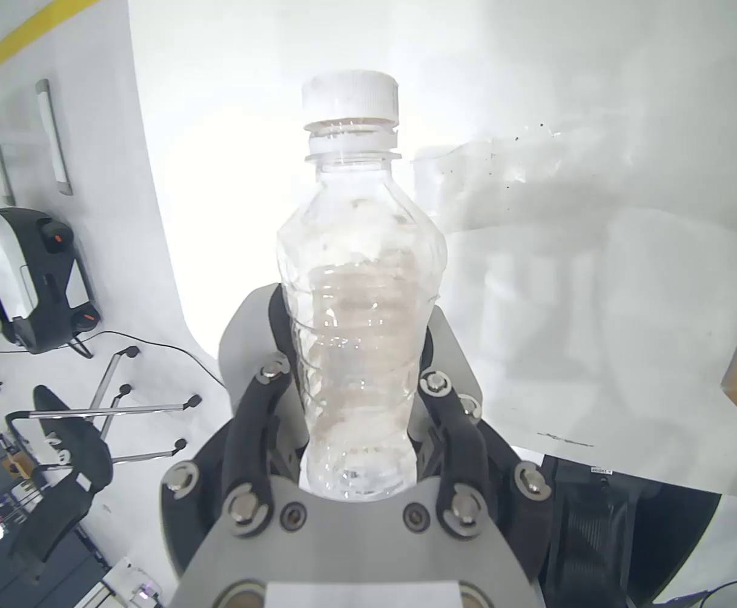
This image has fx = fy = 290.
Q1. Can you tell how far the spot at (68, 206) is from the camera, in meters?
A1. 1.218 meters

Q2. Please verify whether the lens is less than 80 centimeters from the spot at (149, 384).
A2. No

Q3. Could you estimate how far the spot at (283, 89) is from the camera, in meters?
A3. 0.187 meters

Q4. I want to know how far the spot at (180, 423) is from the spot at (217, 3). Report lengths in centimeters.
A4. 181.4 centimeters

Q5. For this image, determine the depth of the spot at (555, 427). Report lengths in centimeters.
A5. 20.2 centimeters

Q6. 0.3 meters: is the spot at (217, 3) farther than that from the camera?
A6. No

